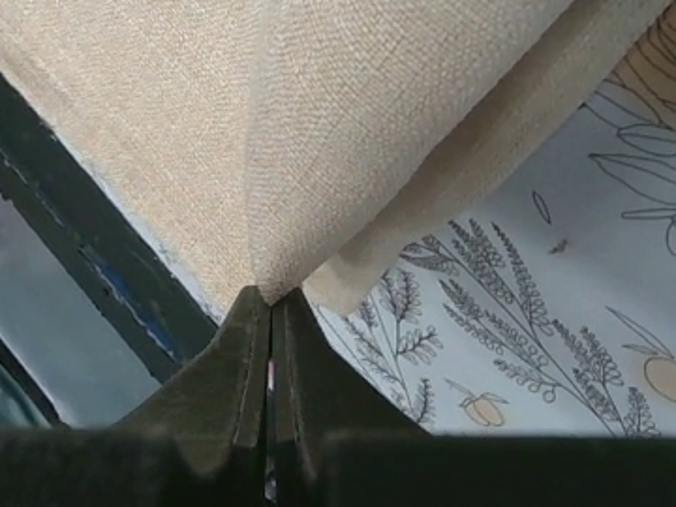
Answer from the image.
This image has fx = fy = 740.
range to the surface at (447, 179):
139 mm
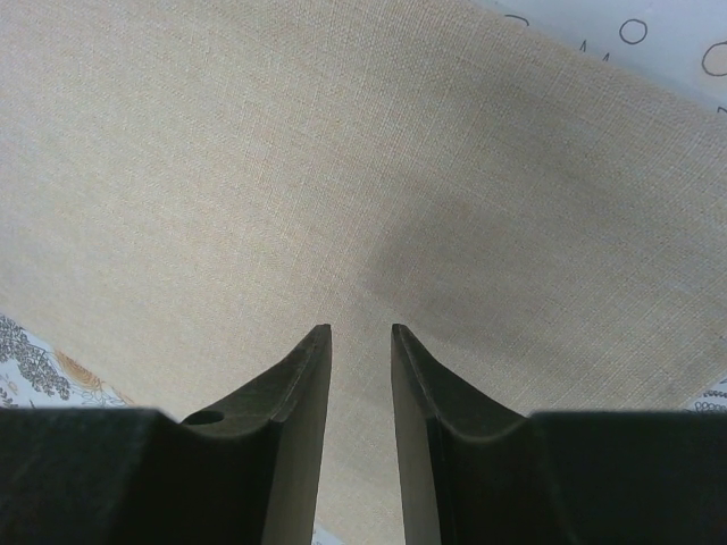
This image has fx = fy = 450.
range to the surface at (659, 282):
136 mm
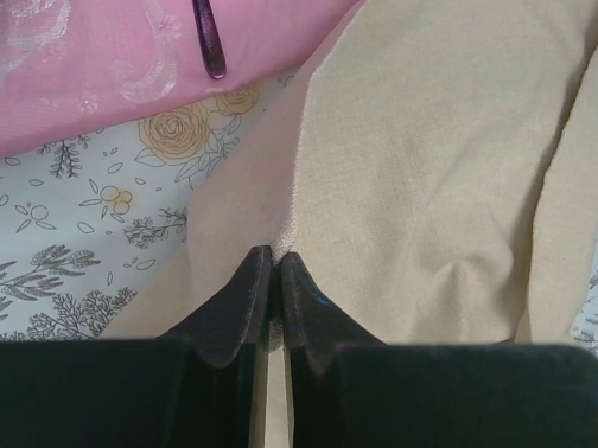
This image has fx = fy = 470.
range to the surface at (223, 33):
251 mm
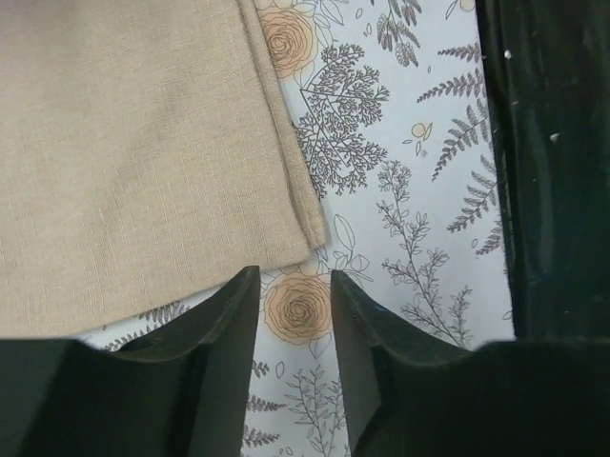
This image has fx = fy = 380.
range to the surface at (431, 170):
201 mm
